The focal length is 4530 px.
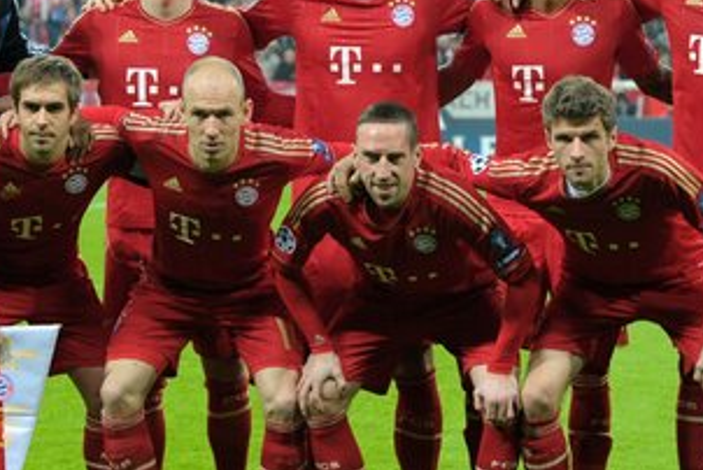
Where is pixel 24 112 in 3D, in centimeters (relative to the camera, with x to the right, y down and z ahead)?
(-110, -41, 1525)

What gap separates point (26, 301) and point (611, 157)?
2.43 metres

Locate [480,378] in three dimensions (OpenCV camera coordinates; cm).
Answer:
(44, 49, 1559)

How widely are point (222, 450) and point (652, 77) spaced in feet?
7.25

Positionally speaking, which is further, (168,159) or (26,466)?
(26,466)

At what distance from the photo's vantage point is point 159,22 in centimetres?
1731

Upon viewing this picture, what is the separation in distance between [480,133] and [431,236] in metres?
39.2

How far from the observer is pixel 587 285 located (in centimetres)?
1576

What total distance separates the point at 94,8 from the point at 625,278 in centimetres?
284

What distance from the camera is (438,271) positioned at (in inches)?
621

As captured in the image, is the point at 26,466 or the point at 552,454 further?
the point at 26,466

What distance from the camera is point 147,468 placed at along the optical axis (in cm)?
1578

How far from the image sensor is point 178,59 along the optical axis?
1724 cm

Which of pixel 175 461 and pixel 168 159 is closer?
pixel 168 159

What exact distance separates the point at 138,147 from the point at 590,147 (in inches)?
75.4

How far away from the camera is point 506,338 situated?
15454 millimetres

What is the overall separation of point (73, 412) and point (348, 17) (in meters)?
6.67

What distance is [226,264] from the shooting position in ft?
52.9

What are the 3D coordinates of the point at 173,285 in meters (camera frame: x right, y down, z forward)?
(-0.64, 0.18, 16.21)

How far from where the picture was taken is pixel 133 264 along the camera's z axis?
17.1 meters

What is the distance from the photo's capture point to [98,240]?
129 feet
